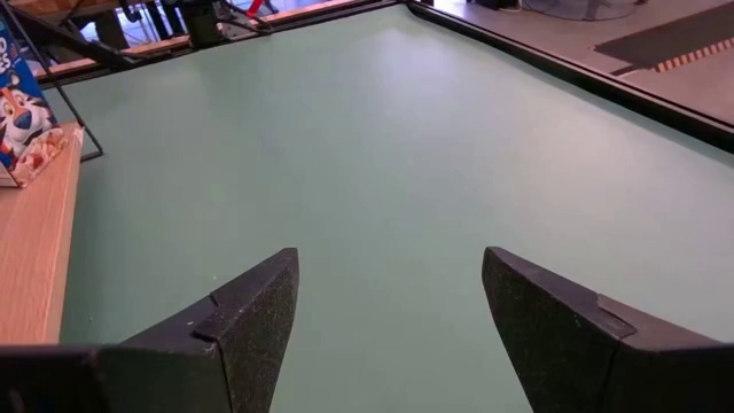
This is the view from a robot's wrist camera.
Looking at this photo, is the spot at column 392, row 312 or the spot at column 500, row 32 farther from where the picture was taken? spot at column 500, row 32
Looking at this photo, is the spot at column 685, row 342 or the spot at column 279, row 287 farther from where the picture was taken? spot at column 279, row 287
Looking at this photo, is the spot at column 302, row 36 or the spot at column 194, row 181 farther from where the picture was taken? spot at column 302, row 36
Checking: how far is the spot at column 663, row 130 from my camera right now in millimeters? 369
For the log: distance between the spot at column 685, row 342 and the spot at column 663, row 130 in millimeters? 402
